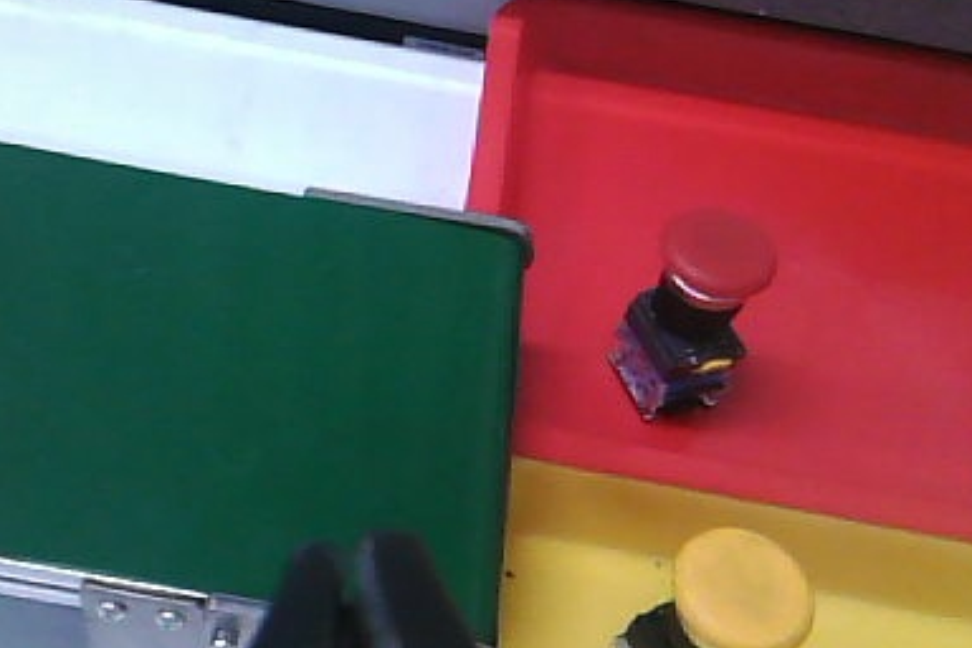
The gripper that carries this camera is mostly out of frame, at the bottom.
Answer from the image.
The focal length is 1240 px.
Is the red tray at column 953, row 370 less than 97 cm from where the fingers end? yes
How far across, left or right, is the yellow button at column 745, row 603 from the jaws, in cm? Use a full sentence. The left/right gap between the gripper fingers and the yellow button at column 745, row 603 measures 10.2 cm right.
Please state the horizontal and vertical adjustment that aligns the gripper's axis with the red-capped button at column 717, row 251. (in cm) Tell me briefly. Move the gripper 11.7 cm right and 6.0 cm down.
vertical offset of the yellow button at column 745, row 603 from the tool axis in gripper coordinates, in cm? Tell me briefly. Move 12.3 cm down.
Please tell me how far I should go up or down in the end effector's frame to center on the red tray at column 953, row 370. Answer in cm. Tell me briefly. You'd move 12.7 cm down.
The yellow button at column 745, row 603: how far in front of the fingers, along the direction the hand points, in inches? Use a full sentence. The approach-axis offset between the TCP and the yellow button at column 745, row 603 is 7.4 in.
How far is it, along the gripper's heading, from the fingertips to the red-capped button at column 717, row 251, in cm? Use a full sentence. Depth-wise, along the approach, the red-capped button at column 717, row 251 lies in front of the fingers by 29.5 cm.
